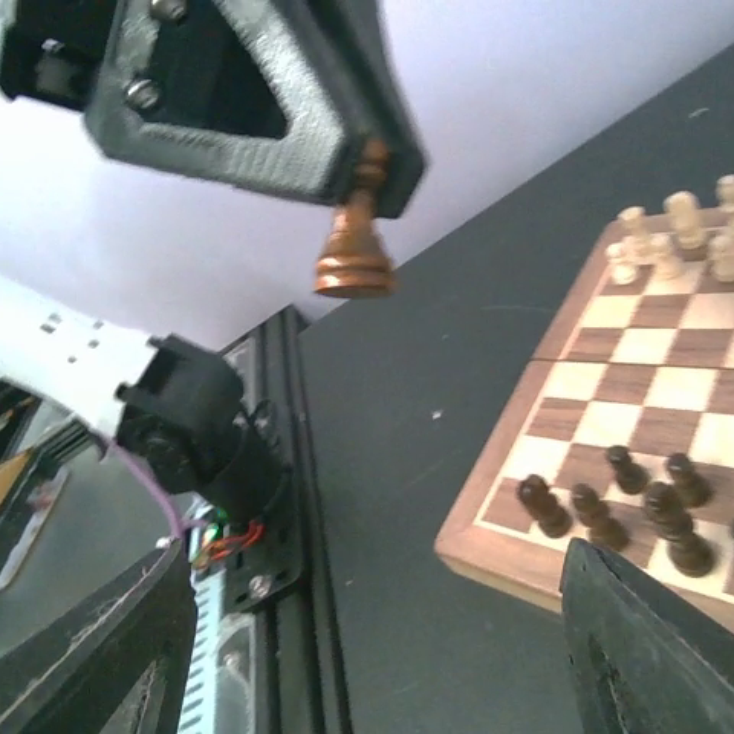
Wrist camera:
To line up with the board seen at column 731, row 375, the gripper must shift right.
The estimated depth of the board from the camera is 30 cm.
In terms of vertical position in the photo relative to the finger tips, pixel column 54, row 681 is further down.
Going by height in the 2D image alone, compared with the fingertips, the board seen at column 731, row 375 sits higher.
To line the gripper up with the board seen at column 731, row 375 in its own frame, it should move 18 cm to the right and 6 cm down.
